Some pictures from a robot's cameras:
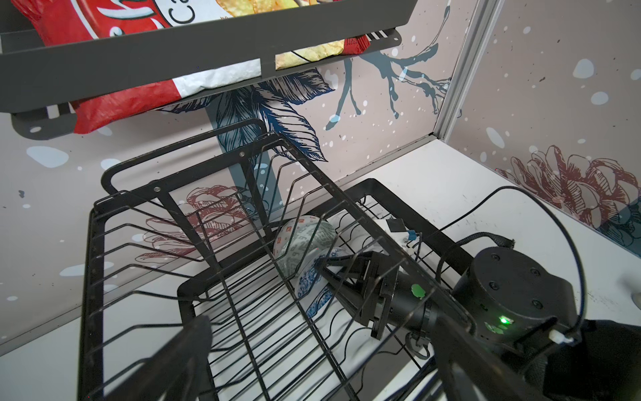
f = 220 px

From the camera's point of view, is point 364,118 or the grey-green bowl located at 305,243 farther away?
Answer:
point 364,118
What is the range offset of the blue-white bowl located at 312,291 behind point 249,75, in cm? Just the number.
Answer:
11.9
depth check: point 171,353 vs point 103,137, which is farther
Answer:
point 103,137
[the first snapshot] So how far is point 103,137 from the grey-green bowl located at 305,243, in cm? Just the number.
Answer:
31.8
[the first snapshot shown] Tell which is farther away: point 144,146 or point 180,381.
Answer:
point 144,146
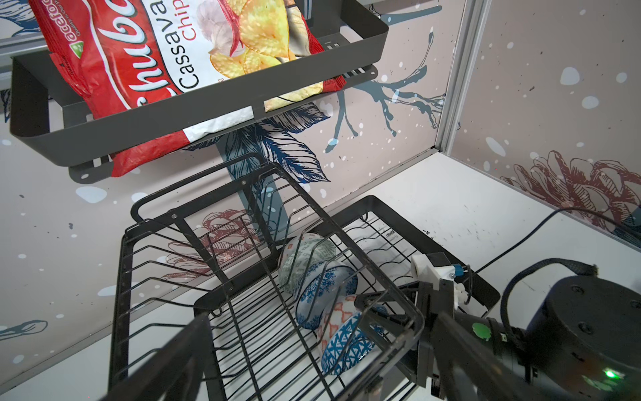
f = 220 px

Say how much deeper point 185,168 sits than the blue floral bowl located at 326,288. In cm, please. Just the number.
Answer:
6.8
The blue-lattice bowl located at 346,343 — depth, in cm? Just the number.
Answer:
27.9
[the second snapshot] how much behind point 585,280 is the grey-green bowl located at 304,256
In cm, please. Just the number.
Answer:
22.3
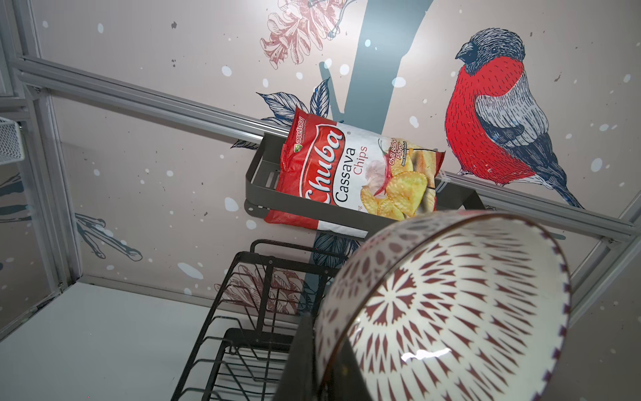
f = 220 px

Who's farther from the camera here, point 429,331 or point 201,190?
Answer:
point 201,190
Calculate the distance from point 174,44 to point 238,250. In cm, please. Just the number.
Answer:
40.1
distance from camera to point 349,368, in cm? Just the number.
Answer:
6.5
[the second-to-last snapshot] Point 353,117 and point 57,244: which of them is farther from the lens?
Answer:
point 353,117
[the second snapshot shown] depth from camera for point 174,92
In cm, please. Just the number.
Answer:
22.9
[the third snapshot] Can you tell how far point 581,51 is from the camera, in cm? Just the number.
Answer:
39.7
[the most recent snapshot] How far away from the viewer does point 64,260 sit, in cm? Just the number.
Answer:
50.9
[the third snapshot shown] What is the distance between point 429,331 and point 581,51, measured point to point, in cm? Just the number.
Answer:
57.4
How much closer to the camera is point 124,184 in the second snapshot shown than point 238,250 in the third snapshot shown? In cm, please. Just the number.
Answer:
16.5
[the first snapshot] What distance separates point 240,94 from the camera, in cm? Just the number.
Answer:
38.2
